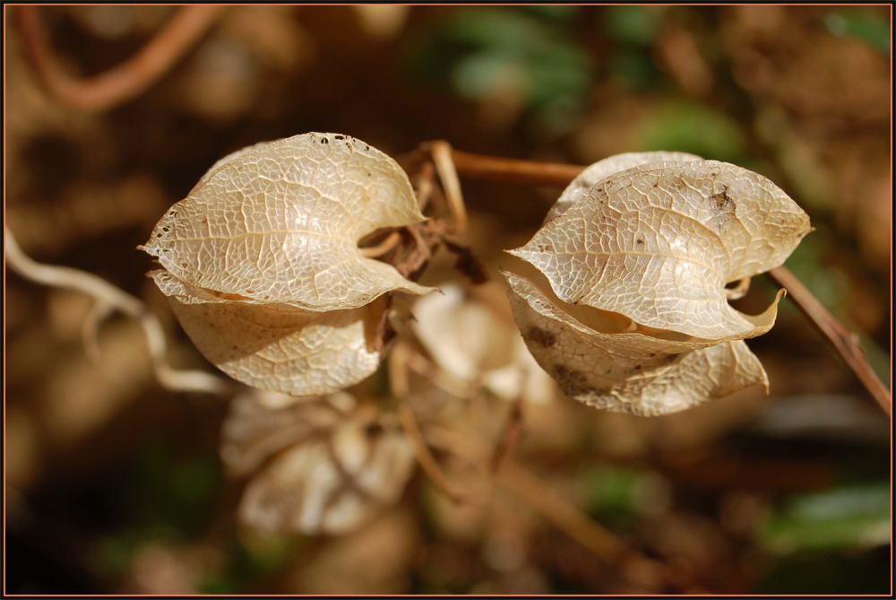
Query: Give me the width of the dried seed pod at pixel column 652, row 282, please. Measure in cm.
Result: 2.4 cm, roughly.
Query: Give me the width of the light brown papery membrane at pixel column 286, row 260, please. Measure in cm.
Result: 2.3 cm, roughly.
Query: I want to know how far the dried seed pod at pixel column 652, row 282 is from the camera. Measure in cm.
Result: I'd estimate 5.9 cm.
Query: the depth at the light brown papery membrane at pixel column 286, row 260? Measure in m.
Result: Around 0.061 m.
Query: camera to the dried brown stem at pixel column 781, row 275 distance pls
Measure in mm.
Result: Close to 68 mm.
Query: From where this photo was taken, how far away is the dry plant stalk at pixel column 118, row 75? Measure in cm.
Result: It's roughly 11.1 cm from the lens.
